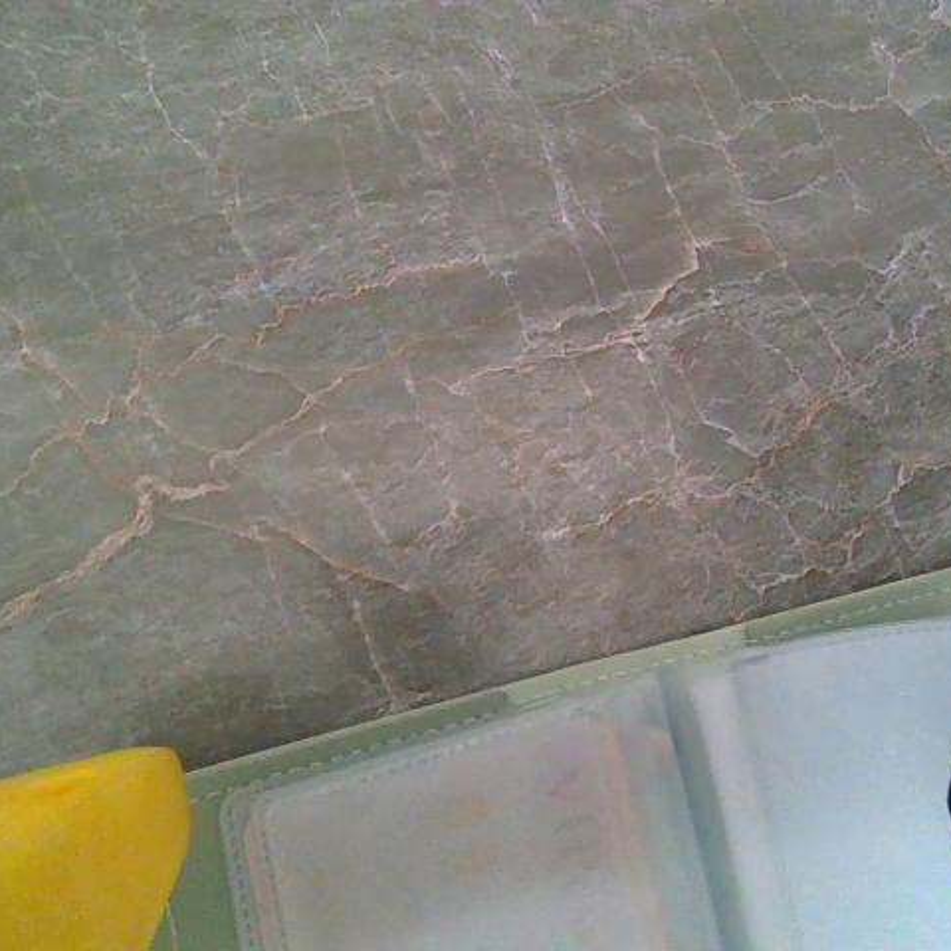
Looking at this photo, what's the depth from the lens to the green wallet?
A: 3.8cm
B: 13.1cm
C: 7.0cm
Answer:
B
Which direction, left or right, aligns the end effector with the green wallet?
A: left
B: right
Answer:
B
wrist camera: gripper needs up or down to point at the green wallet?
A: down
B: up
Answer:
A
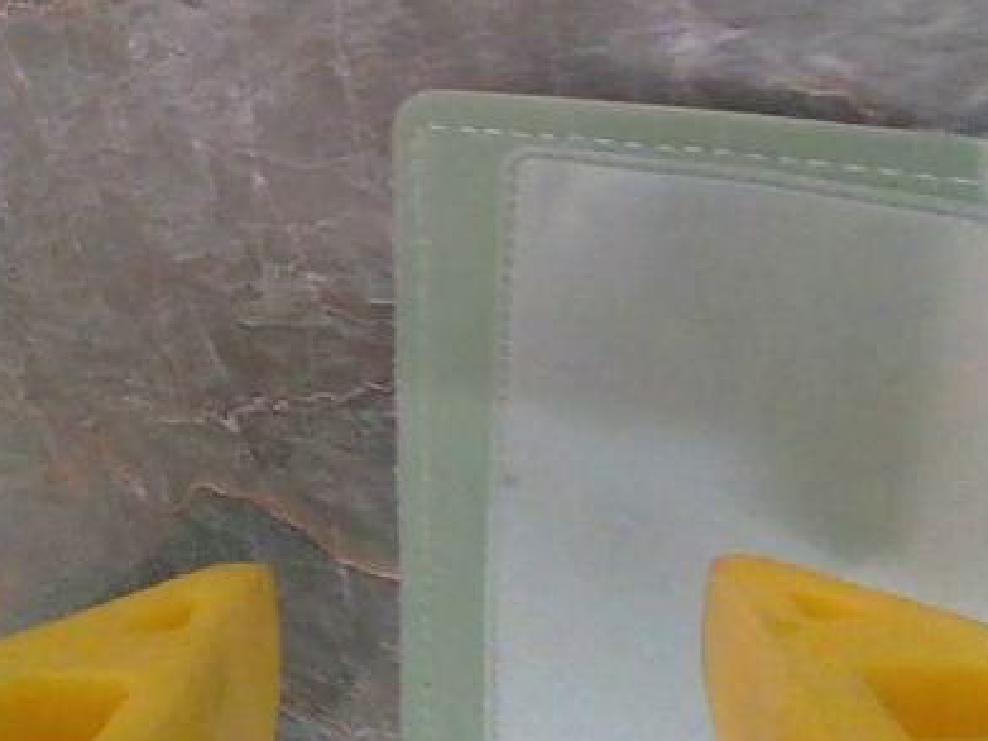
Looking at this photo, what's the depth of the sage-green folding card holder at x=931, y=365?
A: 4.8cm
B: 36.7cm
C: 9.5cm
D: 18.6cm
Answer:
C
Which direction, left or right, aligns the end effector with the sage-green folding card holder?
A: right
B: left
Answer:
A
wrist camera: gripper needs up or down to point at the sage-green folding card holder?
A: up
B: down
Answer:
A
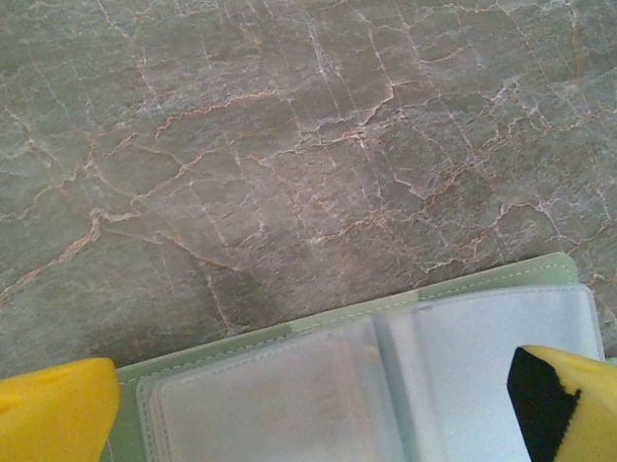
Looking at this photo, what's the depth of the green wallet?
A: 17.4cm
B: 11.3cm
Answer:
B
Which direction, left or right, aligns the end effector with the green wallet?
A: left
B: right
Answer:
A
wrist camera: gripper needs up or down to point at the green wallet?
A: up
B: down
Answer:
B
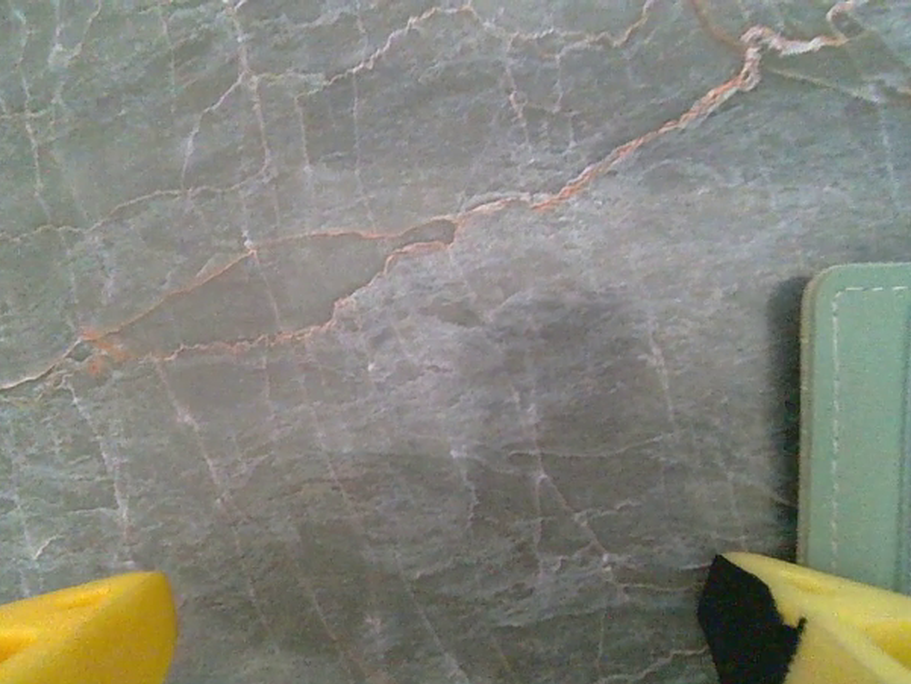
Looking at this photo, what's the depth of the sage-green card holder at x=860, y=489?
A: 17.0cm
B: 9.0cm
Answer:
B
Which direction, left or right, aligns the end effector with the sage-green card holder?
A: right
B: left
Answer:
A
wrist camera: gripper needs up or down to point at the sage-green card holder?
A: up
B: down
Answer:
A
